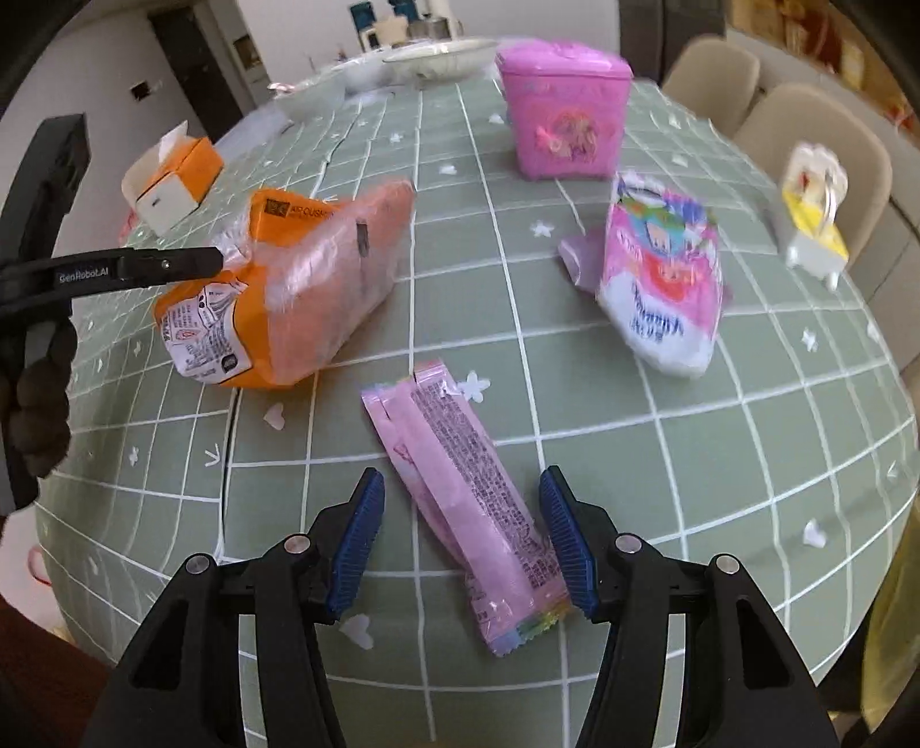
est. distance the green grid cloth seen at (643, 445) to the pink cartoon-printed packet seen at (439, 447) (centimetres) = 8.0
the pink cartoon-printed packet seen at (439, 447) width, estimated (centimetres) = 3.3
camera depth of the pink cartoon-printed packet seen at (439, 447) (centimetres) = 12.8
